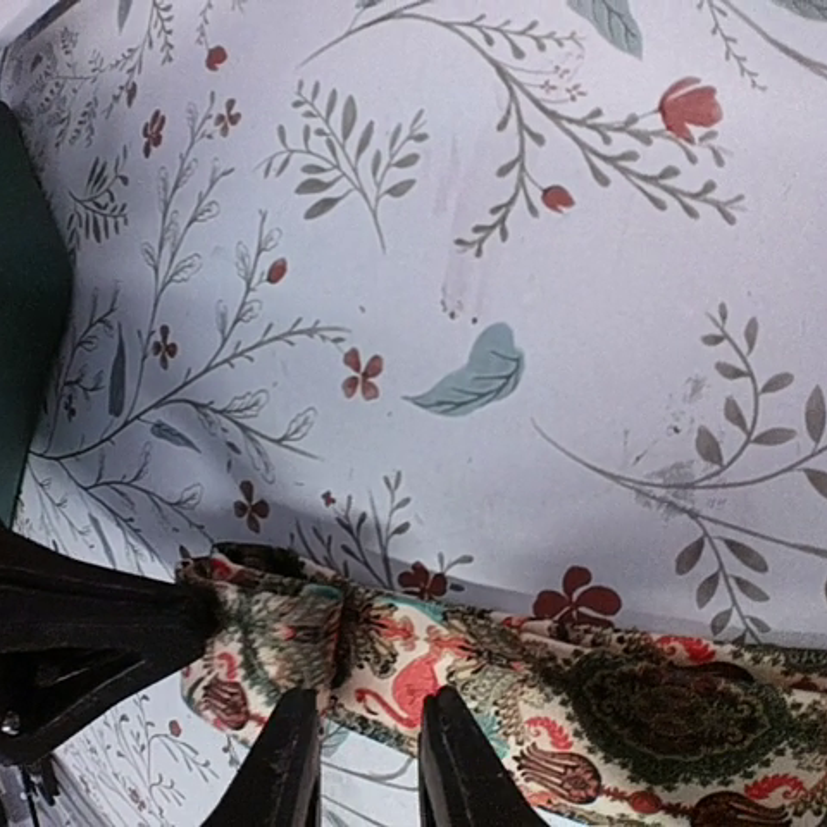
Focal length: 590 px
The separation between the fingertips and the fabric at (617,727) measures 4.6 centimeters.
